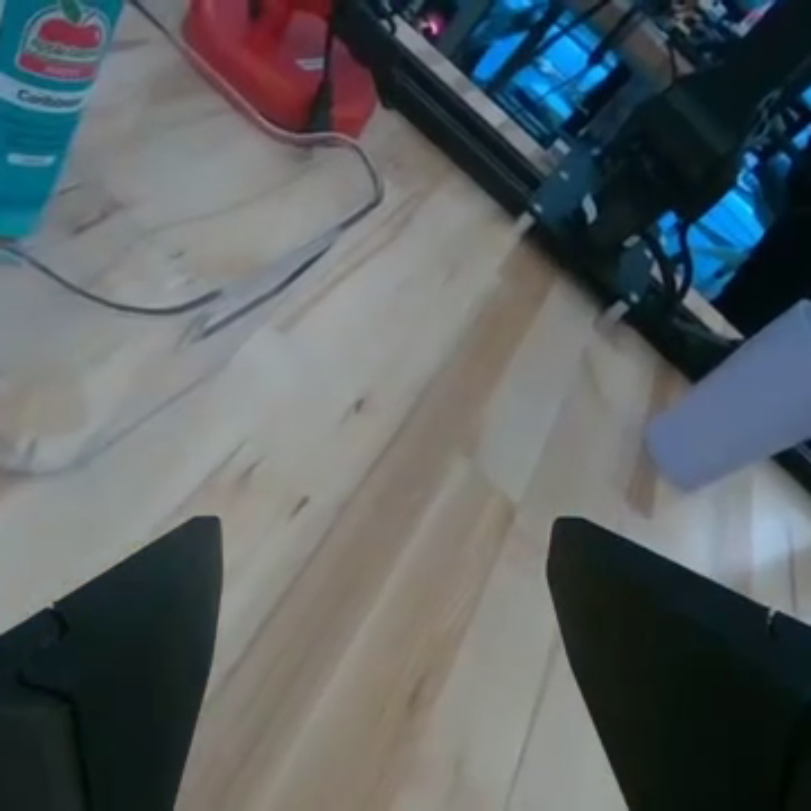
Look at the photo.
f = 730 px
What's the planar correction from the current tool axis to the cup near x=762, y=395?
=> 25.5 centimeters to the right / 8.9 centimeters down
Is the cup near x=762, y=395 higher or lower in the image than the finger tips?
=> Higher
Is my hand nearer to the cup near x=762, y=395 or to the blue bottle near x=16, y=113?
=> The blue bottle
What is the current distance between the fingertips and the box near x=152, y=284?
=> ~26.9 centimeters
